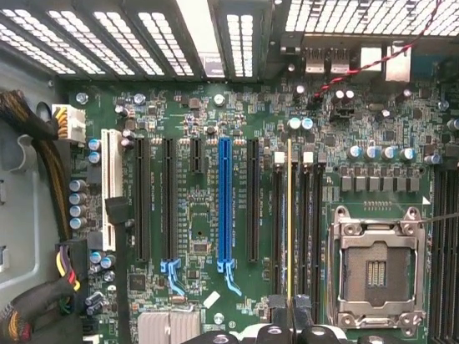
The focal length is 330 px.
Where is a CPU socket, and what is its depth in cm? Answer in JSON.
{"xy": [380, 258], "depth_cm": 25.2}
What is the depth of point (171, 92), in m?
0.243
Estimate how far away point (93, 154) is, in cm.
23.5
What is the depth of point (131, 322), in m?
0.250
